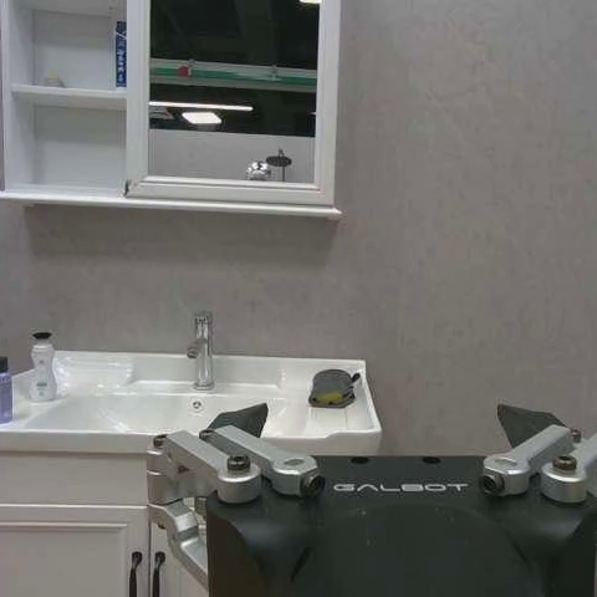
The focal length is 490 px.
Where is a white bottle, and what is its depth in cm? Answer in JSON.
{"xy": [44, 386], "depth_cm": 104.9}
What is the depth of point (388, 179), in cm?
126.3
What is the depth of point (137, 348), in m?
1.250
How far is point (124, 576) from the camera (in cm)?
83.0
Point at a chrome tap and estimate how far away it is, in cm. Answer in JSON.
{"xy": [200, 348], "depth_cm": 117.6}
